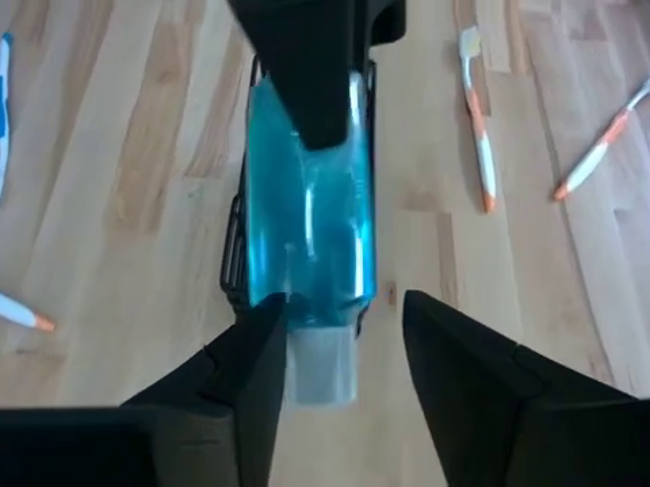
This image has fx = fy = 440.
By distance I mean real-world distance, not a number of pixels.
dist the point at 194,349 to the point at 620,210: 34.1 cm
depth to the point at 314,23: 11.9 cm
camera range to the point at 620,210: 35.3 cm
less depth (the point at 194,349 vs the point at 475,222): the point at 194,349
